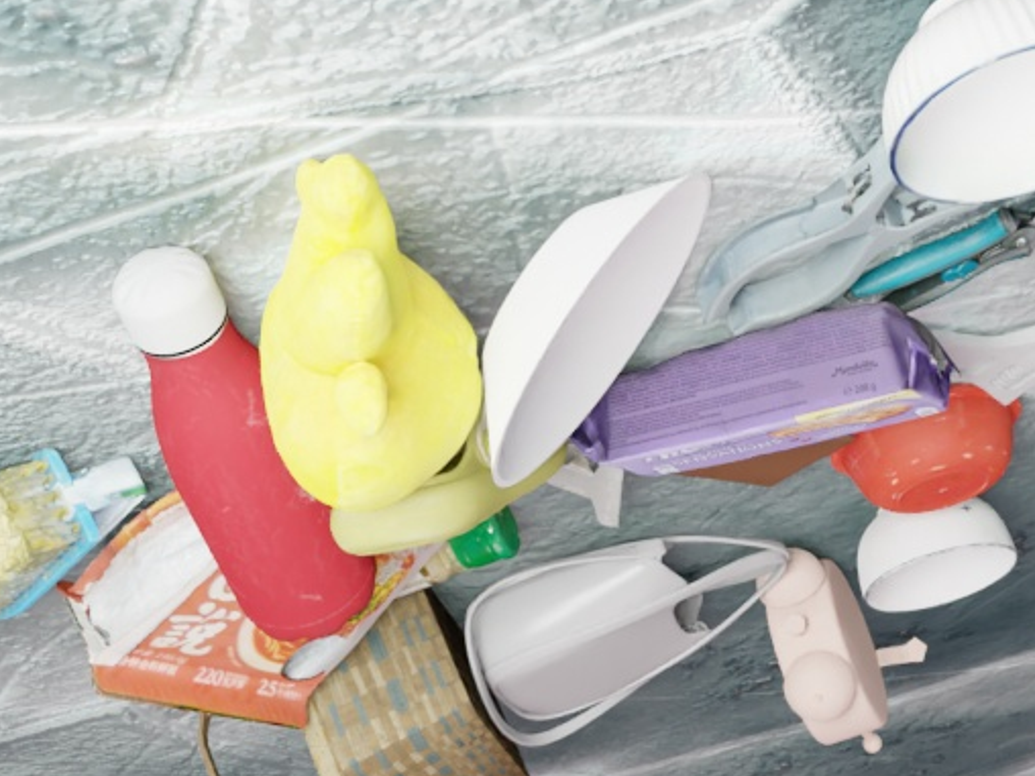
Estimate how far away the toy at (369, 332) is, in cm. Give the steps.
Edges: (355, 156), (355, 510)
Real size across the line of sight ≈ 15.2 cm
Apparent size = 510 − 156 = 354 px
Focal length ≈ 1870 px
Distance from the camera = focal length × real size / apparent size = 1870 × 15.2 / 354 = 80.3 cm
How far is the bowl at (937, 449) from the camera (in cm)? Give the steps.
Edges: (858, 491), (1020, 405)
Real size across the line of sight ≈ 11.9 cm
Apparent size = √((1020 − 858)² + (491 − 405)²) = 183 px
Distance from the camera = focal length × real size / apparent size = 1870 × 11.9 / 183 = 121.6 cm
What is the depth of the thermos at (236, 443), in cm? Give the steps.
Edges: (129, 258), (334, 633)
Real size across the line of sight ≈ 20.4 cm
Apparent size = √((334 − 129)² + (633 − 258)²) = 427 px
Distance from the camera = focal length × real size / apparent size = 1870 × 20.4 / 427 = 89.3 cm
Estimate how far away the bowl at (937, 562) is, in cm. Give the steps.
Edges: (856, 565), (1016, 546)
Real size across the line of sight ≈ 11.5 cm
Apparent size = √((1016 − 856)² + (565 − 546)²) = 161 px
Distance from the camera = focal length × real size / apparent size = 1870 × 11.5 / 161 = 133.6 cm
